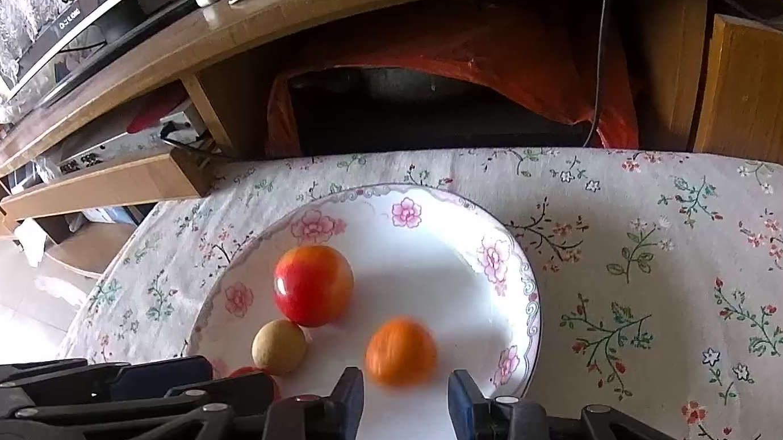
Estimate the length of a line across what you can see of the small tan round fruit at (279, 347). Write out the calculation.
True span ≈ 2.8 cm
Opposite edges: (256, 335), (303, 360)
Span in the image = sqrt((303 - 256)^2 + (360 - 335)^2) = 53 px
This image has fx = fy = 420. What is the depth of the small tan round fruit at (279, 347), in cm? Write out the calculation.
Depth = focal length * true span / span in the image = 420 * 2.8 / 53 = 22.2 cm
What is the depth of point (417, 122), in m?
0.372
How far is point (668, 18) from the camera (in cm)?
24.8
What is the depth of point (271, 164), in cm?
36.3
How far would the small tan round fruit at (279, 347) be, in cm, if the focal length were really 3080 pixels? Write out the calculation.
Depth = focal length * true span / span in the image = 3080 * 2.8 / 53 = 162.7 cm
